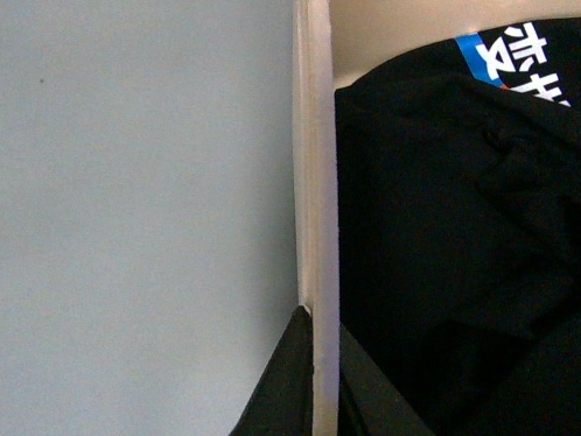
For the spot at (499,72) versus the spot at (16,70), closer to the camera is the spot at (499,72).
The depth of the spot at (394,91) is 0.26 m.
Of the spot at (462,16) and the spot at (263,299), nearest the camera position is the spot at (462,16).
The spot at (499,226) lies at roughly 0.25 m from the camera.
The vector from the spot at (263,299) to the spot at (499,72) has a length of 0.19 m.
The spot at (394,91) and the spot at (16,70) are 0.29 m apart.
The picture puts the spot at (436,74) at a depth of 0.26 m.
